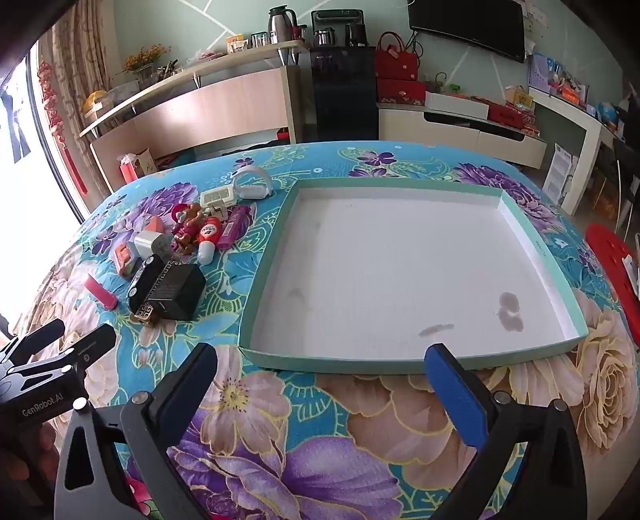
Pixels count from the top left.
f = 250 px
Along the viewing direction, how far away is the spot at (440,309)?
approx. 18.4 centimetres
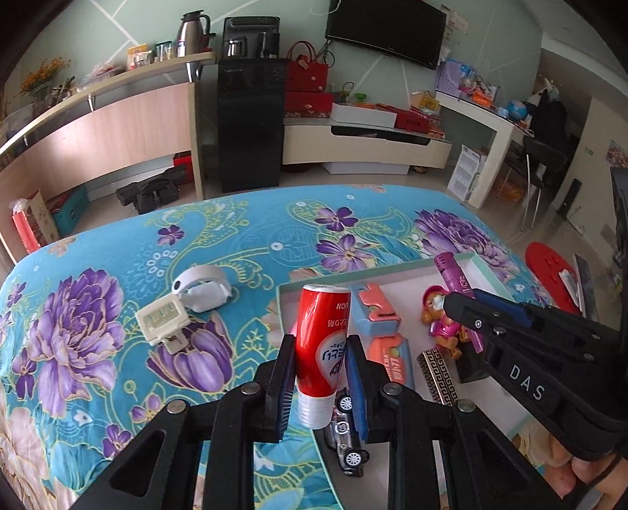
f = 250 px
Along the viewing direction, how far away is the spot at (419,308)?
approx. 26.2 centimetres
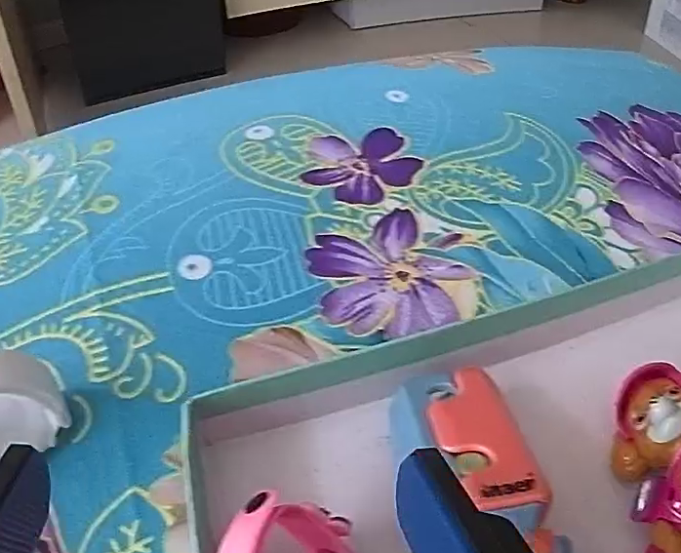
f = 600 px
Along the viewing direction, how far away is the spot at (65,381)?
approx. 22.6 centimetres
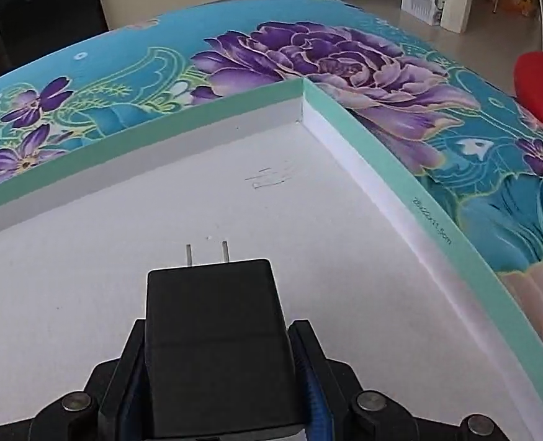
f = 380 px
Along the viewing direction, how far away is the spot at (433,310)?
approx. 15.3 centimetres
